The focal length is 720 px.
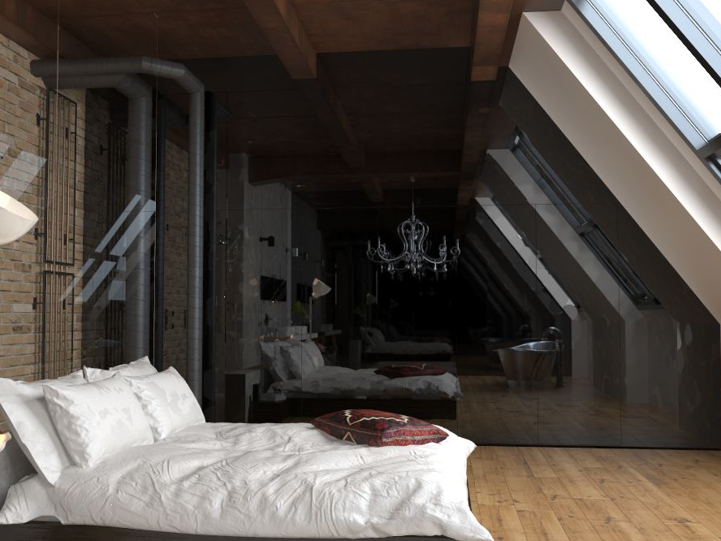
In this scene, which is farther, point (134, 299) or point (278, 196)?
point (278, 196)

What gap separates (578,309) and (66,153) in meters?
4.03

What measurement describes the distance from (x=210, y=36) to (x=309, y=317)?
8.09ft

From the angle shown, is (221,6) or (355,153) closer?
(221,6)

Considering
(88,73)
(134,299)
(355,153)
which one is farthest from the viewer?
(355,153)

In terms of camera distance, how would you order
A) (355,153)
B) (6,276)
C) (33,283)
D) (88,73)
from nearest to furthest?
(6,276), (33,283), (88,73), (355,153)

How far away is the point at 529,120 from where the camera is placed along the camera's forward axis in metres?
6.08

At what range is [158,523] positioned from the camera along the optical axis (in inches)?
115

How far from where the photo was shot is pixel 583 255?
5954mm

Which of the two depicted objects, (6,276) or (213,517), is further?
(6,276)

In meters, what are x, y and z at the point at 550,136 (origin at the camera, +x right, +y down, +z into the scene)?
(1.59, -1.12, 6.05)

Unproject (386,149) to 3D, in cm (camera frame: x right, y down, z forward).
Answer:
(23, -103, 620)

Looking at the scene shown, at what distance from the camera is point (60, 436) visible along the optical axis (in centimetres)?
318

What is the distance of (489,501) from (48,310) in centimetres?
271

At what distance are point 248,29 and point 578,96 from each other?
8.62ft

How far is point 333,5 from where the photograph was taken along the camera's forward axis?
536 centimetres

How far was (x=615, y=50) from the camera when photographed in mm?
4684

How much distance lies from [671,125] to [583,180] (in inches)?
53.2

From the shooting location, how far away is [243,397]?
6.22 metres

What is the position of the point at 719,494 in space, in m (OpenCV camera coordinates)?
(2.16, 1.34, 4.30)

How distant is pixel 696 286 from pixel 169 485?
4436 mm

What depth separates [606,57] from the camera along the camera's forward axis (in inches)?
192

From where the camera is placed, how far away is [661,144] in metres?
4.88
